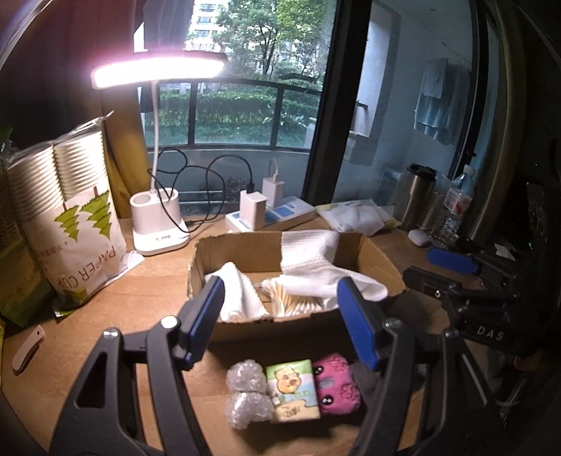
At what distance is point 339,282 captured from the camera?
0.12m

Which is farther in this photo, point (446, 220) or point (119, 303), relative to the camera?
point (446, 220)

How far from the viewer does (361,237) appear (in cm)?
33.8

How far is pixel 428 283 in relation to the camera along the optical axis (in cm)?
13.4

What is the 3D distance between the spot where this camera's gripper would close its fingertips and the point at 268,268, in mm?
194

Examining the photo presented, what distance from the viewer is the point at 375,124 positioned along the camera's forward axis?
6.341 feet

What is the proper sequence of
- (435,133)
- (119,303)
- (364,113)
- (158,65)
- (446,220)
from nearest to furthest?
(158,65) < (119,303) < (446,220) < (435,133) < (364,113)

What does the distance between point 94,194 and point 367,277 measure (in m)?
0.35

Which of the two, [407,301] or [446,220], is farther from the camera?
[446,220]

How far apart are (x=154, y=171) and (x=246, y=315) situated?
0.28 meters

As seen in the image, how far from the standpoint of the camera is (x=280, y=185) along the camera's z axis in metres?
0.43

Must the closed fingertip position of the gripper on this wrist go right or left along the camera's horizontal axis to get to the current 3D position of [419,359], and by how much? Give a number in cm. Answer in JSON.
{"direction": "right", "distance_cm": 5.7}

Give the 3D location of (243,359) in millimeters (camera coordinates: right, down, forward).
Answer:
(-39, 149, 207)

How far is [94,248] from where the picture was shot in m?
0.20

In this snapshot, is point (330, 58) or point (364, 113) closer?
point (330, 58)

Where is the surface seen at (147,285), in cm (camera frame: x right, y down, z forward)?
(-19.0, 8.5, 26.3)

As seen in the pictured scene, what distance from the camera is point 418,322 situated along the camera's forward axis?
0.872ft

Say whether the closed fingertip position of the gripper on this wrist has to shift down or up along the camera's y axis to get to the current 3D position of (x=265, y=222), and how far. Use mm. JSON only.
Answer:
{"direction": "up", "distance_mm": 41}

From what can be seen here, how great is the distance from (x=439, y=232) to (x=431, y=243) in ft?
0.13

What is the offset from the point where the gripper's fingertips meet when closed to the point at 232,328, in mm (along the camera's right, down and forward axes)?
(-44, 63, 56)

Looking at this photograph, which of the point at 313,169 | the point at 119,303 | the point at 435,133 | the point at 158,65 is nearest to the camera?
the point at 158,65

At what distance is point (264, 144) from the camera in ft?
1.79

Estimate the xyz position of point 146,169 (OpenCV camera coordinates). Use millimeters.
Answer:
(-236, -102, 322)

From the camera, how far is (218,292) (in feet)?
0.35

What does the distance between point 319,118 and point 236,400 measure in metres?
0.60

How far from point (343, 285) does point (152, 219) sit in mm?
333

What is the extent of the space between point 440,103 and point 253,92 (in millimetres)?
1682
